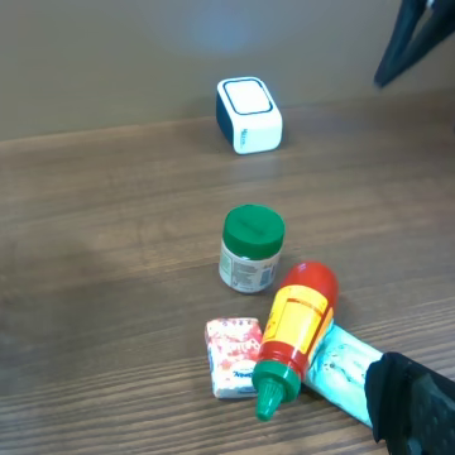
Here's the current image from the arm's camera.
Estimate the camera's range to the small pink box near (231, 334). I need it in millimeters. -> 411
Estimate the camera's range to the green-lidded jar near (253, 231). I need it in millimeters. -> 439
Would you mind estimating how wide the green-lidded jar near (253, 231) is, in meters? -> 0.059
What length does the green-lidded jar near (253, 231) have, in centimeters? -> 10.0
